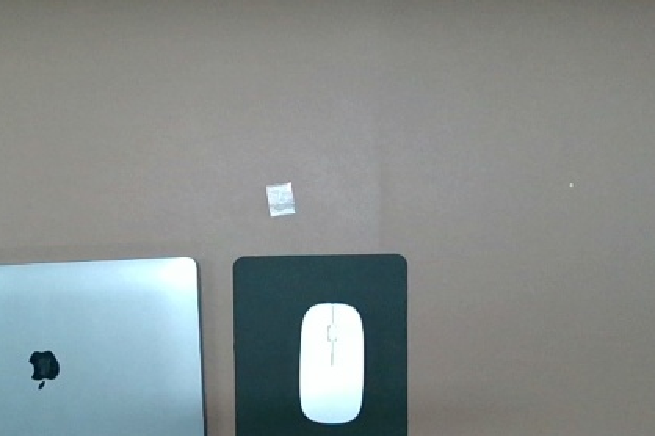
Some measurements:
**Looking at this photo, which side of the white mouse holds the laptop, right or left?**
left

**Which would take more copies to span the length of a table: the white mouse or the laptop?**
the white mouse

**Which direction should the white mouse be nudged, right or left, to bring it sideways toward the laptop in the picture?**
left

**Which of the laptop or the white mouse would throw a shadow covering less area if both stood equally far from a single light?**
the white mouse

